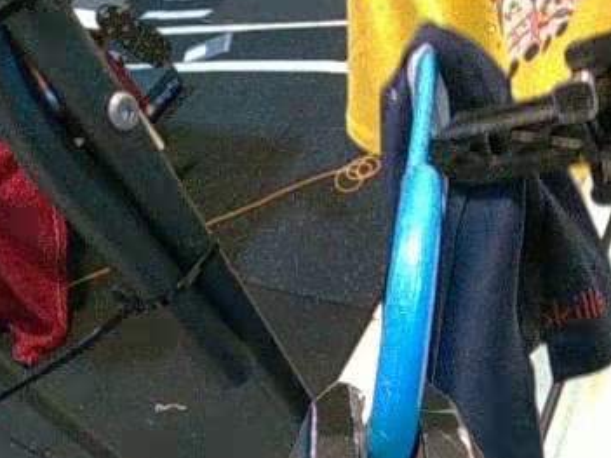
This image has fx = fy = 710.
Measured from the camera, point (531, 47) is 73.4 cm away.
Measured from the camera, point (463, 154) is 26.8 cm away.
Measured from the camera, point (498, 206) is 27.1 cm away.
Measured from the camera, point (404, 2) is 69.5 cm away.
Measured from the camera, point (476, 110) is 27.2 cm away.
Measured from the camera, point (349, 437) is 8.6 cm away.
